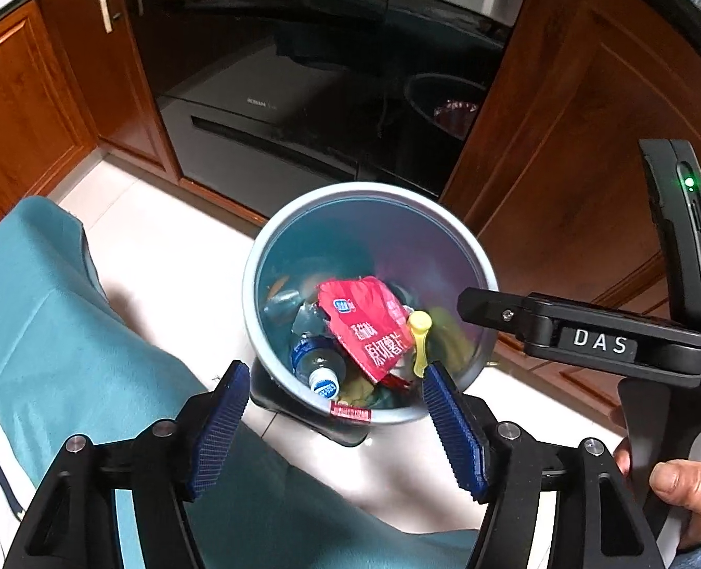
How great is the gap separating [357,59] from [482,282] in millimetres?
273

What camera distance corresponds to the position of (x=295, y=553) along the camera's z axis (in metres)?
0.13

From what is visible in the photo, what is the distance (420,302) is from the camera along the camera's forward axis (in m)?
0.43

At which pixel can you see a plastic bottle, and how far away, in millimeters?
(320, 366), 348 millimeters

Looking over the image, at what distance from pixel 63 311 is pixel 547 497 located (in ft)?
3.16

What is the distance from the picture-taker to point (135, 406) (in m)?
0.15

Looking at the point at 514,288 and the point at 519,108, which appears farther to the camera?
the point at 514,288

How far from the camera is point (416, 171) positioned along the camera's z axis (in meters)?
0.39

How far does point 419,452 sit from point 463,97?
2.094 feet

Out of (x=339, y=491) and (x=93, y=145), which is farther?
(x=93, y=145)

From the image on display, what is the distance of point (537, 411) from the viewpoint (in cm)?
66.2

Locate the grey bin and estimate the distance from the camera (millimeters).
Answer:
[370,303], 360 millimeters

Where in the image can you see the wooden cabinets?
(578, 147)

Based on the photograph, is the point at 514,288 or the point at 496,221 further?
the point at 514,288

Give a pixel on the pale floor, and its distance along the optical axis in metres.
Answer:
(177, 241), 0.760 metres

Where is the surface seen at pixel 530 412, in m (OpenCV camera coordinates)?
(0.453, 0.317, 0.659)

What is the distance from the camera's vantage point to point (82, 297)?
0.20 metres

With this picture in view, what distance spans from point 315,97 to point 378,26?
0.454 ft

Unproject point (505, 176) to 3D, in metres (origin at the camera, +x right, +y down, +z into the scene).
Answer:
(0.177, -0.122, 0.318)

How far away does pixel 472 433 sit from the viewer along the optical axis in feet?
0.25

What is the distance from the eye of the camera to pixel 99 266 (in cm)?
69.3

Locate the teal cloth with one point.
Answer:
(57, 324)
